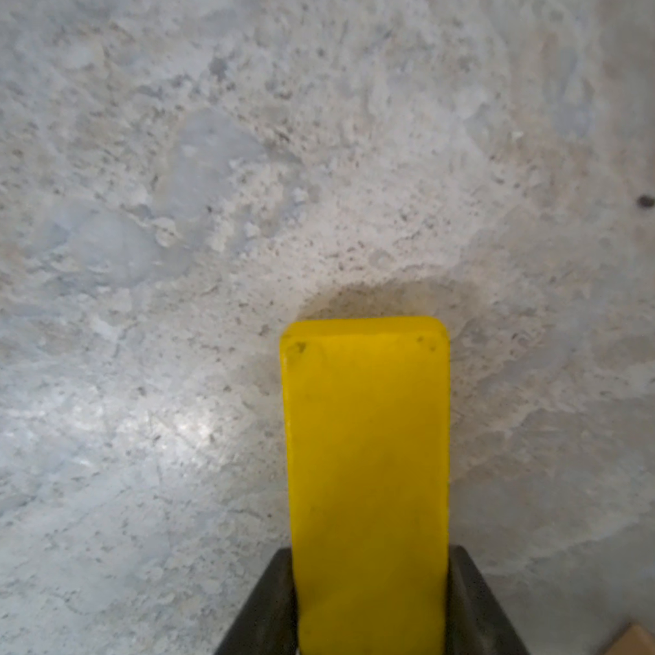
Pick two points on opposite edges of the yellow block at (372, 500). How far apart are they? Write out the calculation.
Physical size ≈ 2.8 cm
Endpoints: (289, 503), (447, 499)
Size in pixels = √((447 − 289)² + (503 − 499)²) = 158 px
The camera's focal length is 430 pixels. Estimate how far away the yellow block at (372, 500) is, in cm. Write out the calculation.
Depth = focal length × physical size ÷ size in pixels = 430 × 2.8 ÷ 158 = 7.6 cm
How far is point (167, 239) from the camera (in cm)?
8.6
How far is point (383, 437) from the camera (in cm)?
7.6
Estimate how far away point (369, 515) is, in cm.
7.8
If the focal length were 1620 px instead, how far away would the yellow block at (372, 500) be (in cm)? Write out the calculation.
Depth = focal length × physical size ÷ size in pixels = 1620 × 2.8 ÷ 158 = 28.7 cm
